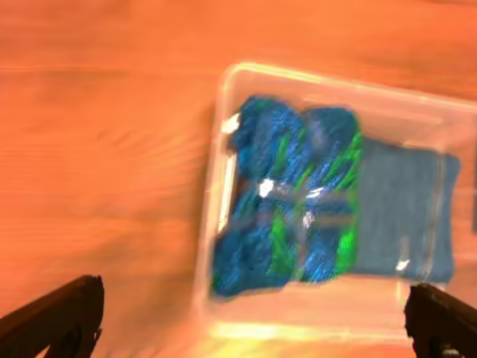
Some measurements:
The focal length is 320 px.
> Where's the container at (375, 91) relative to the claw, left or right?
right
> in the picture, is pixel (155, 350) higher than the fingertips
no
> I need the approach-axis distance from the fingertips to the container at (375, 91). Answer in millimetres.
approximately 308 mm
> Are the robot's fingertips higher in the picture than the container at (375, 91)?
no
